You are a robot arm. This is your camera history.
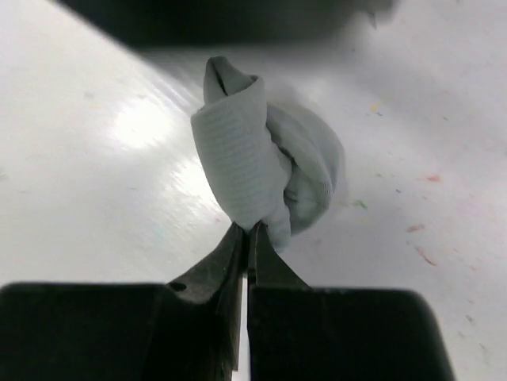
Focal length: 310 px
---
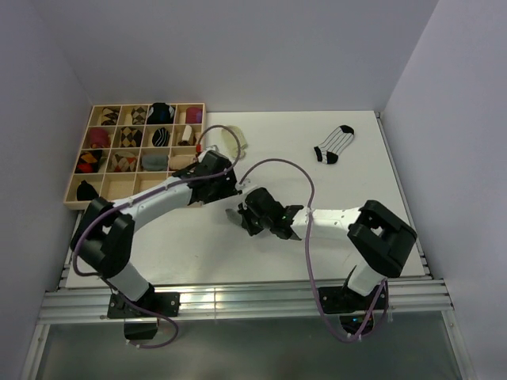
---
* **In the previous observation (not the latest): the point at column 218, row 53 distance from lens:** 169 mm
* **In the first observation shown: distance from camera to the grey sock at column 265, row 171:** 129 mm
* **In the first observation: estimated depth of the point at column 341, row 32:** 157 mm
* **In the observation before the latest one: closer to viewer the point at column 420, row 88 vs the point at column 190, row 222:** the point at column 420, row 88
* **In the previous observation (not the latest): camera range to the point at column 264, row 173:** 128 mm
